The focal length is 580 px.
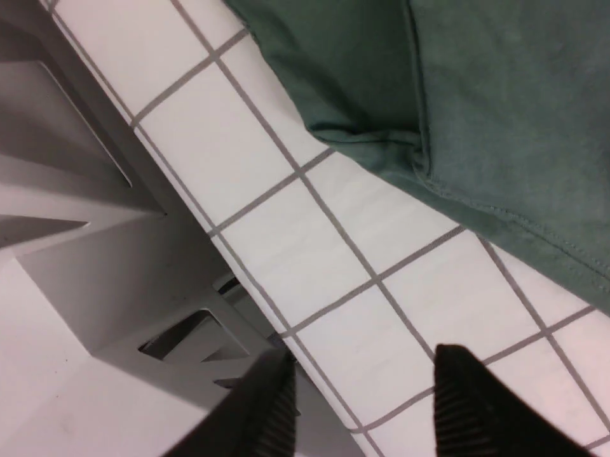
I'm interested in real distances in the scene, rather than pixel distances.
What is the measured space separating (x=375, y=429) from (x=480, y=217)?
10.0 cm

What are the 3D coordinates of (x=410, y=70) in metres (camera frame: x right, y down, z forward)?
(0.036, -0.054, 0.197)

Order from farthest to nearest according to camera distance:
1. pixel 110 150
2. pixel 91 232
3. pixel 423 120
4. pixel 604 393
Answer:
pixel 110 150
pixel 91 232
pixel 604 393
pixel 423 120

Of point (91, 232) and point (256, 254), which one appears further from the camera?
point (91, 232)

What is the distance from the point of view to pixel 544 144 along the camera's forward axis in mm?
186

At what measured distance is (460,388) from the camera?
0.09 metres

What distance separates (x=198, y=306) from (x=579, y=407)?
332mm

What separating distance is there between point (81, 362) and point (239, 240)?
238mm

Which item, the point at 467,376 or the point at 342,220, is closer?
the point at 467,376

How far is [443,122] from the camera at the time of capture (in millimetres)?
179

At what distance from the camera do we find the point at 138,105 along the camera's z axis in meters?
0.22

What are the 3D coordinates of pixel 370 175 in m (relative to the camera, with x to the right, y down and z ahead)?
(0.024, -0.019, 0.209)

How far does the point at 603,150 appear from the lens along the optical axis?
0.608 feet

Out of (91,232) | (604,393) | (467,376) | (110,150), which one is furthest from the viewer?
(110,150)

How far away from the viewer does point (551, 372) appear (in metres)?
0.21

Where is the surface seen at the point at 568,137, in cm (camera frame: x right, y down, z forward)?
(8.7, -3.0, 18.6)

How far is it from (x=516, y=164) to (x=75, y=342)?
1.104ft

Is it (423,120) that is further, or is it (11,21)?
(11,21)

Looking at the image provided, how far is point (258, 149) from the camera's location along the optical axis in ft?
0.71

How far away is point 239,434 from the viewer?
0.271 feet

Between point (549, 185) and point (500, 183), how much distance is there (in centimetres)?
1.8

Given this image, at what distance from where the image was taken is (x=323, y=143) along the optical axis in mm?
206

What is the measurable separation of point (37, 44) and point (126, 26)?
11.35 inches
